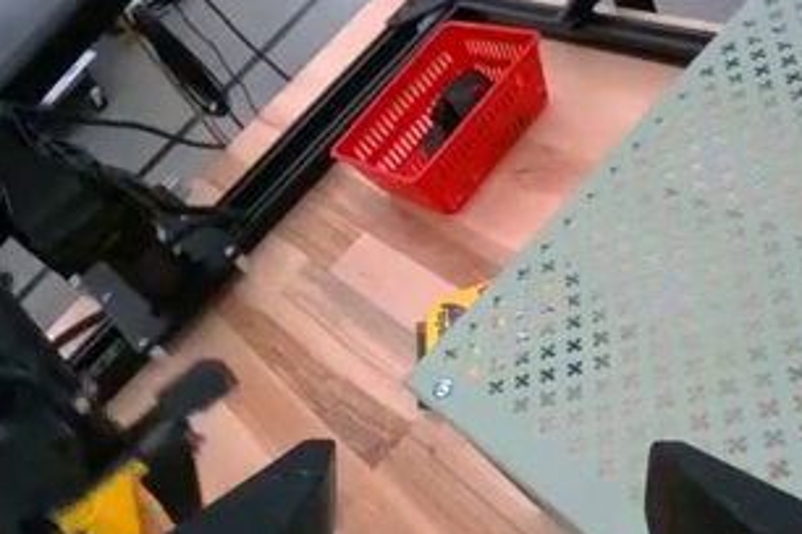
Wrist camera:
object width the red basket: 158 millimeters
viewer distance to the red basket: 699 millimeters
